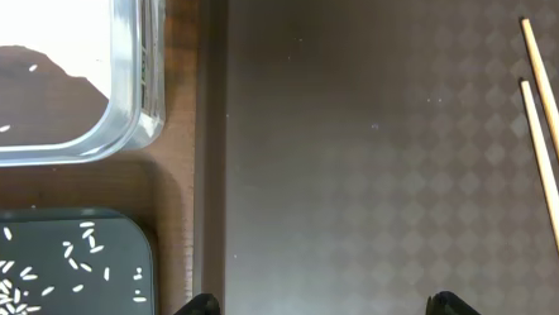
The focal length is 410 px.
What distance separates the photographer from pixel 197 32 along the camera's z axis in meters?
0.23

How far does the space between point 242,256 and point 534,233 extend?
0.18 metres

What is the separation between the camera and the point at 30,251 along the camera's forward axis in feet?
0.74

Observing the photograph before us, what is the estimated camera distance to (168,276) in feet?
0.75

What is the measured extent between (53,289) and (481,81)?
10.51 inches

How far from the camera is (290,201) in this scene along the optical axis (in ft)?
0.76

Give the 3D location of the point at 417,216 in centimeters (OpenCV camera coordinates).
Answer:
(8.2, 3.5, 23.6)

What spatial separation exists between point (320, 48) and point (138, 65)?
124mm

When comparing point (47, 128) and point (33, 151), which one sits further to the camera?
point (47, 128)

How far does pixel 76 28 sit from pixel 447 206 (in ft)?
0.72

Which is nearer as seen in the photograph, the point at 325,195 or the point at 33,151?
the point at 33,151

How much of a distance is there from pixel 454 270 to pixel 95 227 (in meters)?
0.20

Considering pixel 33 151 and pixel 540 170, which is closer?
pixel 33 151

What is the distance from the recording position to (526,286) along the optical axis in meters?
0.24

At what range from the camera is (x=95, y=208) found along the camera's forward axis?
230 mm

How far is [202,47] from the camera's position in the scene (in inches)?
9.20

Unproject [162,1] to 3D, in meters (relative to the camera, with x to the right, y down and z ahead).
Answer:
(-0.061, -0.082, 0.227)

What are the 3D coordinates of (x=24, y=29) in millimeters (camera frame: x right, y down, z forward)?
(-123, -62, 215)

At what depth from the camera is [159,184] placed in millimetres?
232

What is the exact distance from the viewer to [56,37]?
0.21 m

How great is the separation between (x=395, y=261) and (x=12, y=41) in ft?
0.76
